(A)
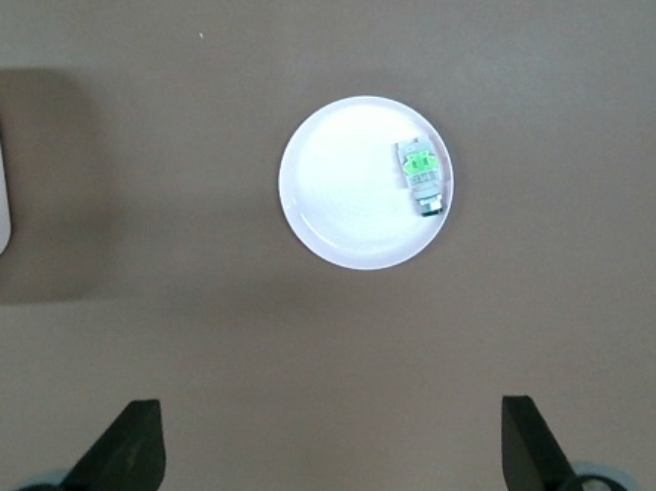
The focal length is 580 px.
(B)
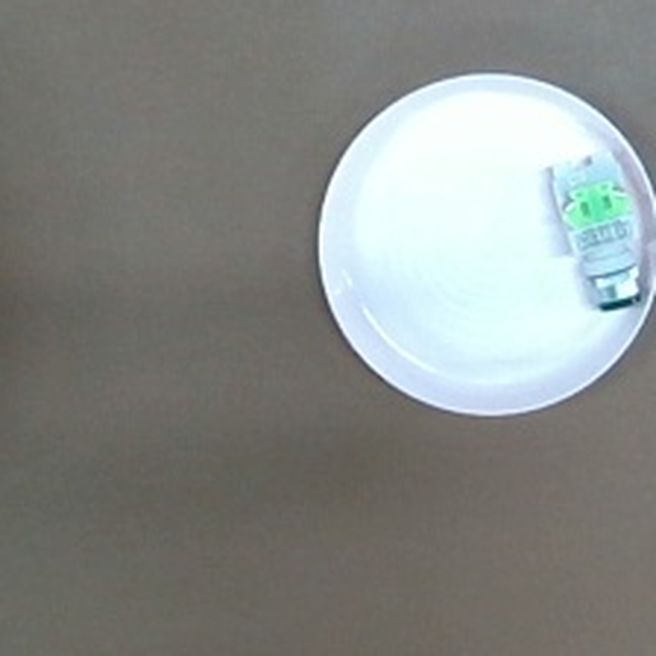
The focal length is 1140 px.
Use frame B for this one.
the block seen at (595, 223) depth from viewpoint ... 23.5 inches.
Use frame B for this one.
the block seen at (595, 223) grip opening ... 1.6 inches.
